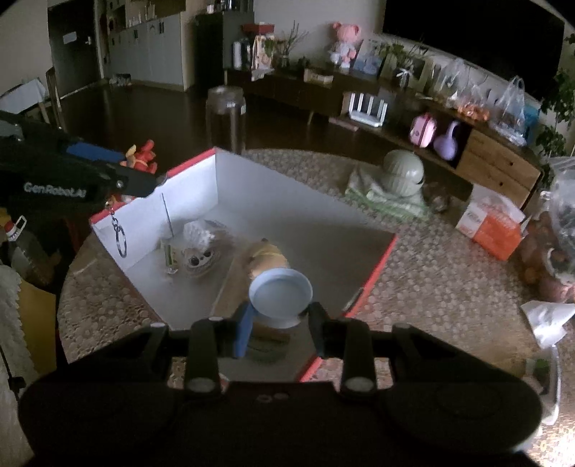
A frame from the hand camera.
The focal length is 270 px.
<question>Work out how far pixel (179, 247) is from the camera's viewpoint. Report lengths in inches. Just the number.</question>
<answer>14.3</answer>
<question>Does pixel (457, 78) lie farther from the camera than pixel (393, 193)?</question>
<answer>Yes</answer>
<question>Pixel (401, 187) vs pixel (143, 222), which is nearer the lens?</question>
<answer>pixel (143, 222)</answer>
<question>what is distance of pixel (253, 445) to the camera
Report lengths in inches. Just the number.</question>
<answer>1.5</answer>
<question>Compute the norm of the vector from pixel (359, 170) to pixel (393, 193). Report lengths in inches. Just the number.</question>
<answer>3.8</answer>
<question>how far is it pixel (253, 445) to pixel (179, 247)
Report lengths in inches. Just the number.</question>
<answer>14.0</answer>
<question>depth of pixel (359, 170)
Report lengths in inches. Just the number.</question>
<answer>20.9</answer>
